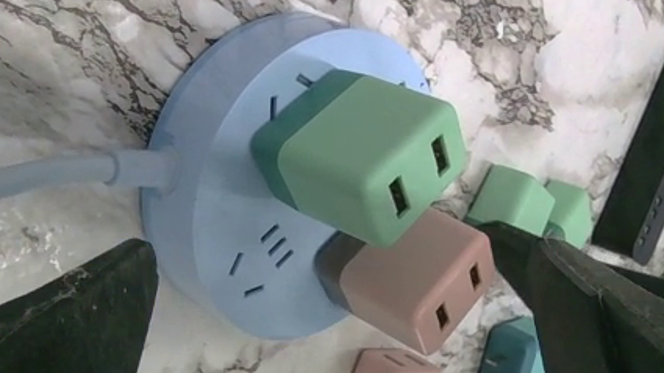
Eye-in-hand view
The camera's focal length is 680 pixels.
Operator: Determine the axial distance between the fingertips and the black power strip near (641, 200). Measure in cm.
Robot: roughly 20.4cm
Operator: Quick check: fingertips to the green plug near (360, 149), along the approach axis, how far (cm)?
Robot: roughly 3.5cm
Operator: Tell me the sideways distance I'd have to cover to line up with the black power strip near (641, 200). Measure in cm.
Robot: right: 19.3cm
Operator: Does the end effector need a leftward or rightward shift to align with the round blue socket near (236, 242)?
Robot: left
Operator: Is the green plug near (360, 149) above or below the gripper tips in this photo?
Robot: above
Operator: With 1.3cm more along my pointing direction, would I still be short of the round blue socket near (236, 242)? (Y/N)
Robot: Y
